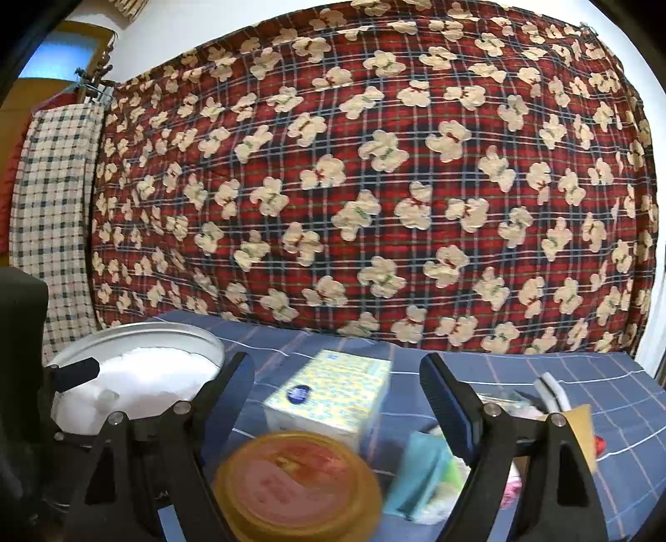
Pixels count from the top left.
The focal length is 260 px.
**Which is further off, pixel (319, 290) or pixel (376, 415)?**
pixel (319, 290)

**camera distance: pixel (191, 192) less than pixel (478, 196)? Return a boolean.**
false

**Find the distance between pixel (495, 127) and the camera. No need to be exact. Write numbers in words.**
twelve inches

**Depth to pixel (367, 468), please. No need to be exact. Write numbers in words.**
six inches

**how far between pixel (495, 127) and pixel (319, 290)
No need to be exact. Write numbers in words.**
seventeen inches

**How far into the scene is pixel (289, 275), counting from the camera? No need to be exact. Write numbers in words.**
eighteen inches

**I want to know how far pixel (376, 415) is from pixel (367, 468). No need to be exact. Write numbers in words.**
five inches

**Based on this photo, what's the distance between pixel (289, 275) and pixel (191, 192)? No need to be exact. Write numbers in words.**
twelve inches

